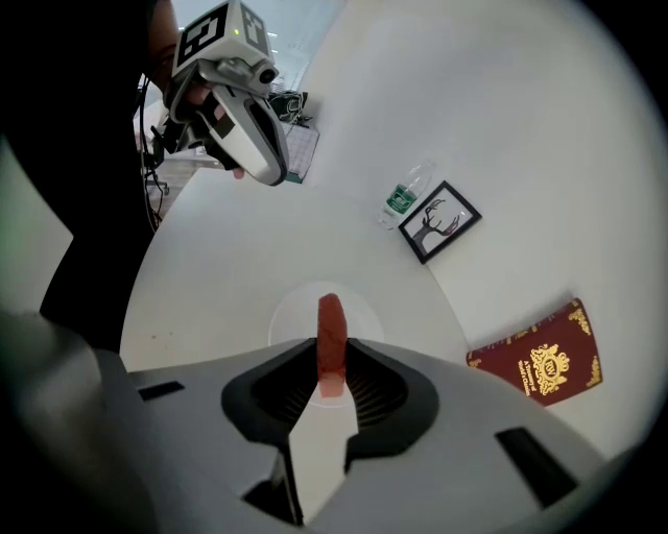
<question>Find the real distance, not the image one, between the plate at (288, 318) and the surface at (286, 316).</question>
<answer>0.4cm.</answer>
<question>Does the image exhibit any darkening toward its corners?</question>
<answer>Yes, the corners of the image are dark, particularly on the right-hand side.</answer>
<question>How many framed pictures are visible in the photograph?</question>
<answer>There is one framed picture visible.</answer>
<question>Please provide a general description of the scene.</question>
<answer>A gripper with black fingers holds a reddish, elongated item above a round white object on a pale table. A clear bottle with a green label, a framed picture of an antlered animal and a dark red item with gold decoration lie on the white surfaces nearby. At the upper left, a person dressed in dark clothing holds a white and grey device bearing black-and-white square markers.</answer>
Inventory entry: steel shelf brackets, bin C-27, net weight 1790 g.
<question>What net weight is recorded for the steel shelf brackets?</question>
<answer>1790 g</answer>
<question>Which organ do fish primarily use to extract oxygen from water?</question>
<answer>Fish primarily use their gills to extract oxygen from water.</answer>
